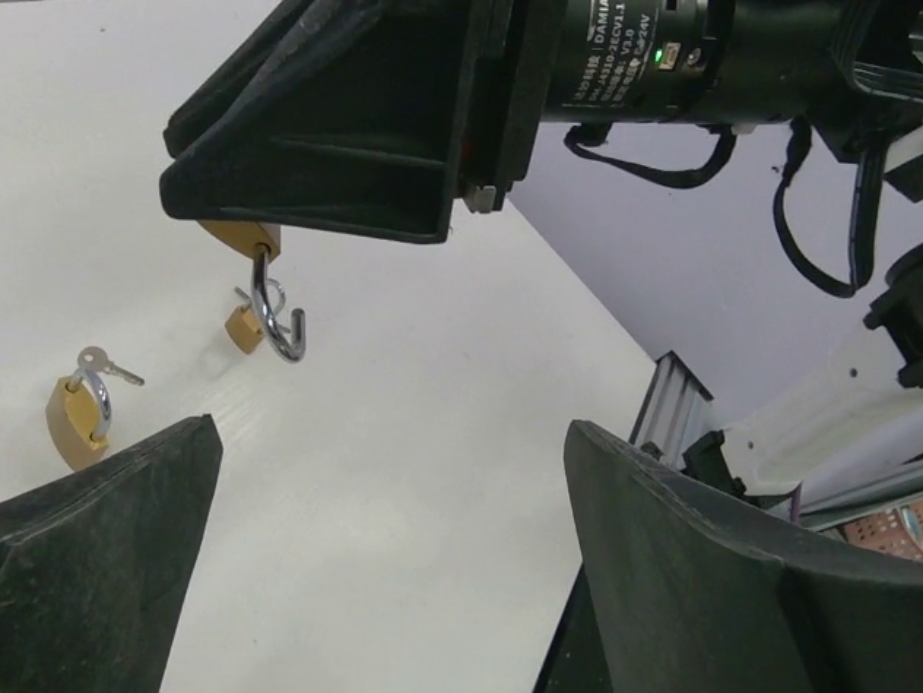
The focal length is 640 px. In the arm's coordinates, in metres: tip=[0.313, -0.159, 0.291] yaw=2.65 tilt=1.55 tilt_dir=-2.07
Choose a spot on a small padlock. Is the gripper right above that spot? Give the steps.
Small padlock: pixel (79, 402)
Going straight down, the gripper lands at: (109, 655)
Offset right in the picture ≈ -0.060 m
Offset up in the picture ≈ 0.119 m
Picture right, in the arm's axes = (cos(yaw), sin(yaw)) = (cos(2.65), sin(2.65)) = (-0.882, 0.472)
Picture up, in the arm's axes = (-sin(yaw), cos(yaw)) = (-0.472, -0.882)
Move = offset right · picture right + offset up · picture up = -0.060 · (-0.882, 0.472) + 0.119 · (-0.472, -0.882) = (-0.003, -0.133) m
Target = tip + move = (0.313, -0.159) + (-0.003, -0.133) = (0.310, -0.292) m
Length of the move = √((-0.003)² + (-0.133)²) = 0.133 m
Lined up (within 0.02 m)? 0.133 ≥ 0.02, so no
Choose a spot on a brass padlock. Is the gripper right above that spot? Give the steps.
Brass padlock: pixel (243, 234)
Going straight down, the gripper lands at: (109, 655)
Offset right in the picture ≈ -0.039 m, after correcting for the viewing angle (in raw pixels, the point is right of the landing spot)
Offset up in the picture ≈ 0.071 m
Picture right, in the arm's axes = (cos(yaw), sin(yaw)) = (cos(2.65), sin(2.65)) = (-0.882, 0.472)
Picture up, in the arm's axes = (-sin(yaw), cos(yaw)) = (-0.472, -0.882)
Move = offset right · picture right + offset up · picture up = -0.039 · (-0.882, 0.472) + 0.071 · (-0.472, -0.882) = (0.001, -0.081) m
Target = tip + move = (0.313, -0.159) + (0.001, -0.081) = (0.314, -0.240) m
Length of the move = √(0.001² + (-0.081)²) = 0.081 m
Lined up (within 0.02 m)? 0.081 ≥ 0.02, so no
